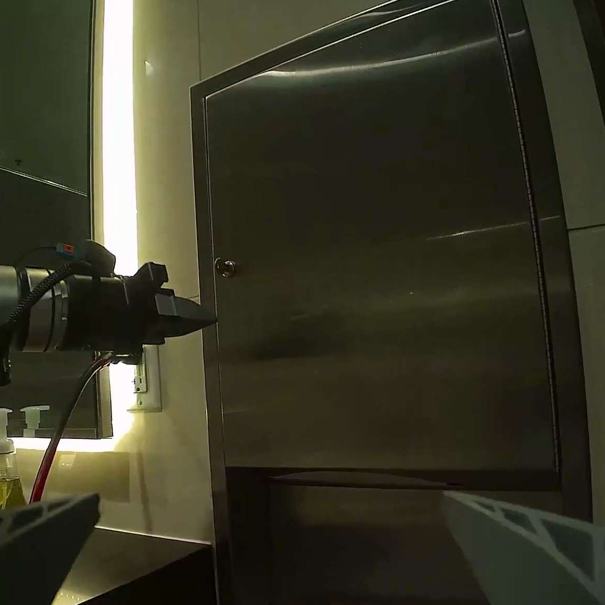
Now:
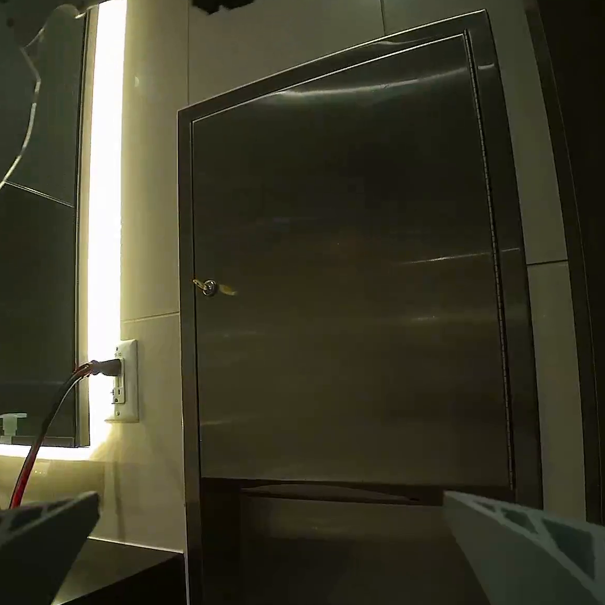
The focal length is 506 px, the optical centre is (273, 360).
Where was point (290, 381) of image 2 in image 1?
[316, 365]
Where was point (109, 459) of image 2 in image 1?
[132, 450]
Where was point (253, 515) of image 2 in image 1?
[282, 505]
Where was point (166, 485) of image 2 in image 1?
[192, 476]
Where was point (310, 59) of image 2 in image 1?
[325, 25]
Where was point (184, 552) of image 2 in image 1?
[212, 543]
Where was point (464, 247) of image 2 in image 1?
[499, 215]
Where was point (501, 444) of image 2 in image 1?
[544, 425]
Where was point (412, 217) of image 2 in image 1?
[441, 185]
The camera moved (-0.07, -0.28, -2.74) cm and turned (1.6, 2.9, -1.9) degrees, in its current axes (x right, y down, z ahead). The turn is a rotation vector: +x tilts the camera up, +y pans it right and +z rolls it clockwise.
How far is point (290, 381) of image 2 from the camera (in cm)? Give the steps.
In image 1: (316, 365)
Lens distortion: small
Corrected for the turn = (316, 365) rotated by (-1.6, -2.9, 1.9) degrees = (290, 380)
Disparity in y = 380 - 381 = -1 px, too small to triangulate
Estimated depth ≈ 61.2 cm
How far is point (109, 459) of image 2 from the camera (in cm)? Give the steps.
In image 1: (132, 450)
Lens distortion: small
Corrected for the turn = (132, 450) rotated by (-1.6, -2.9, 1.9) degrees = (100, 461)
Disparity in x = 100 - 109 = -9 px, too small to triangulate
Estimated depth ≈ 74.9 cm
